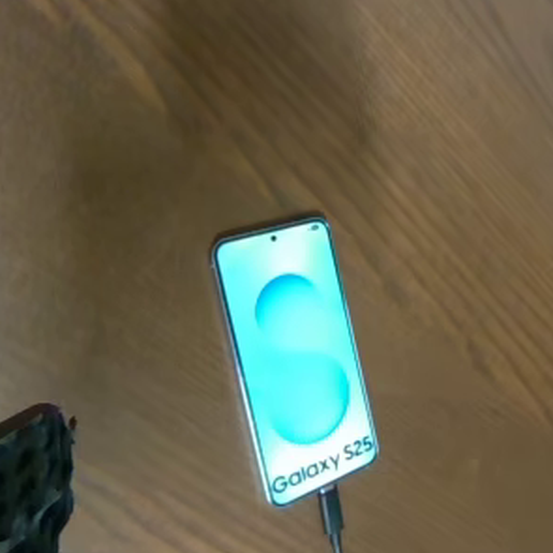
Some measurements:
### wondering how long the phone is
In mm, please.
147

### Please work out how wide the phone is. In mm, please.
69

### What's the z-distance of the phone from the camera in mm?
334

